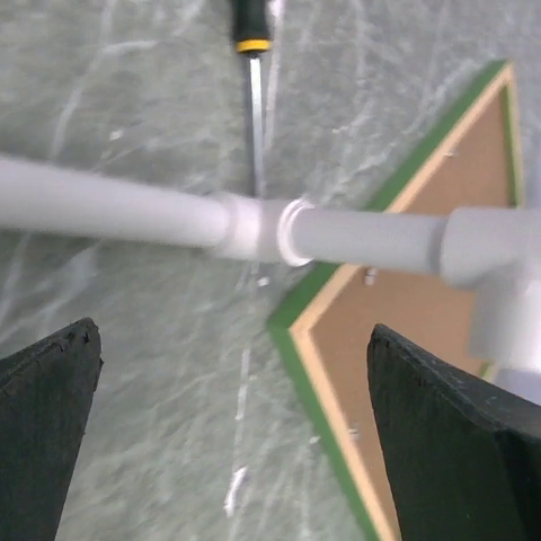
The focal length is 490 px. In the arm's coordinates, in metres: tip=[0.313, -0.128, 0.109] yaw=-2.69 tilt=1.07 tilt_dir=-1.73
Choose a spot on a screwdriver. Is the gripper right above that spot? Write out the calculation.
Screwdriver: at (251, 30)
Where the gripper would land: (78, 297)
Offset right in the picture ≈ 0.085 m
Offset up in the picture ≈ 0.133 m
Picture right, in the arm's axes = (cos(yaw), sin(yaw)) = (cos(-2.69), sin(-2.69)) = (-0.900, -0.436)
Picture up, in the arm's axes = (-sin(yaw), cos(yaw)) = (0.436, -0.900)
Move = offset right * picture right + offset up * picture up = 0.085 * (-0.900, -0.436) + 0.133 * (0.436, -0.900) = (-0.019, -0.157) m
Goal = tip + move = (0.313, -0.128) + (-0.019, -0.157) = (0.294, -0.285) m
Length of the move = sqrt((-0.019)^2 + (-0.157)^2) = 0.158 m
Lined up (within 0.02 m)? 0.158 >= 0.02, so no
